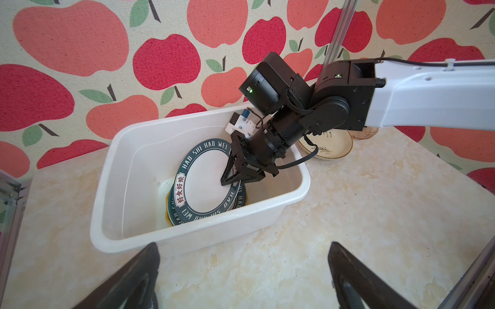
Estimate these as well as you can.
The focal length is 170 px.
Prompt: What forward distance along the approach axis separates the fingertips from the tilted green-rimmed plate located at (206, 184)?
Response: 260 mm

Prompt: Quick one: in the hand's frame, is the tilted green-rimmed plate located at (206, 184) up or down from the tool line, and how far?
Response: 152 mm down

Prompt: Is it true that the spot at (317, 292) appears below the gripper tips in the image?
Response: yes

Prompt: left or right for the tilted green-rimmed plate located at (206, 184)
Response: left

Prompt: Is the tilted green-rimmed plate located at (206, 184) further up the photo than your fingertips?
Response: yes

